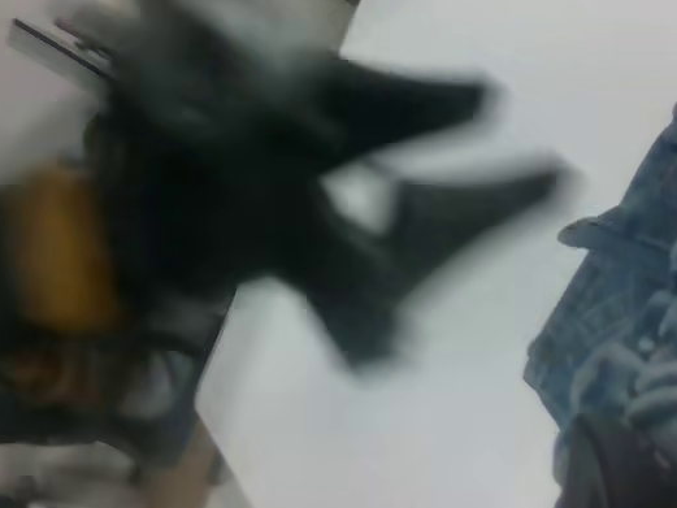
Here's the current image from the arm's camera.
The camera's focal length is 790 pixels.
the surface at (497, 482) / the surface at (582, 472) distance = 39.8 cm.
the surface at (582, 472) distance from viewpoint = 10.6 cm.
the surface at (619, 156) observed depth = 50.3 cm.
viewer distance to the surface at (497, 482) = 48.3 cm.
the surface at (571, 202) z-depth = 52.4 cm.
